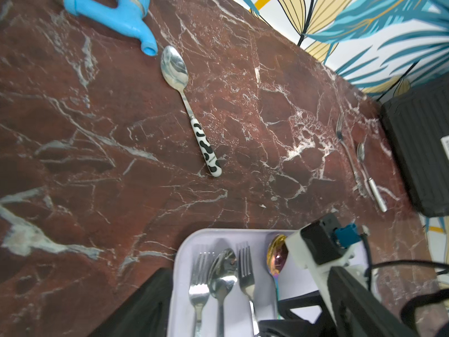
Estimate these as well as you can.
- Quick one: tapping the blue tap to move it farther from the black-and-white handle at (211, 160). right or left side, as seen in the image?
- right
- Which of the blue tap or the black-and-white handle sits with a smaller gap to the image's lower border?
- the black-and-white handle
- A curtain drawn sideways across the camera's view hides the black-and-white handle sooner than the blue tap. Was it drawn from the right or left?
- right
